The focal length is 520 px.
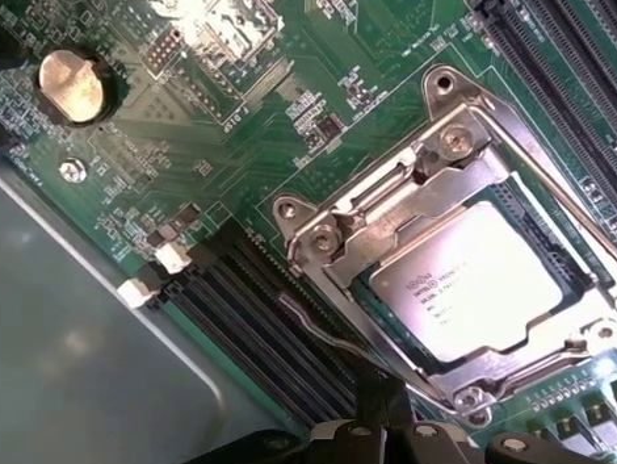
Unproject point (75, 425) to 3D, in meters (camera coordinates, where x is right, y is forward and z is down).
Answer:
(-0.064, 0.143, 0.053)

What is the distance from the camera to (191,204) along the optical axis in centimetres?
16.0

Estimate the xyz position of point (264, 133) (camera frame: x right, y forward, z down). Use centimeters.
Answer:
(-1.2, 14.5, -2.7)

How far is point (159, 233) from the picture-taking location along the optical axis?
0.168 m

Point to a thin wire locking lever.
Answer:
[332, 341]

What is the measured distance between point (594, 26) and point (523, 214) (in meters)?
0.046

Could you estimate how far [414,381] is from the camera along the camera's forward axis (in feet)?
0.544

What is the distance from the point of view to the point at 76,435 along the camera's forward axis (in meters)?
0.142

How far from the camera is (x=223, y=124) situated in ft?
0.484

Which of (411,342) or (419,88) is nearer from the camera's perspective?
(419,88)

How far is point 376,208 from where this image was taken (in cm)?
14.0

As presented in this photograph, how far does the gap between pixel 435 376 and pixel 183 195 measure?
0.096 meters

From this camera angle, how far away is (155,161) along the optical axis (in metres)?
0.158

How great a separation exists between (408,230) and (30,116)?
0.390 feet

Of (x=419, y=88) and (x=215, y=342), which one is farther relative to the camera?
(x=215, y=342)

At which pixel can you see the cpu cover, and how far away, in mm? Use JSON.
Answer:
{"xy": [377, 222], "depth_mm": 140}

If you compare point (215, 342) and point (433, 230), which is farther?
point (215, 342)

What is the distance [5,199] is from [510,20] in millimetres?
153

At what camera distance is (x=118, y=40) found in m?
0.145
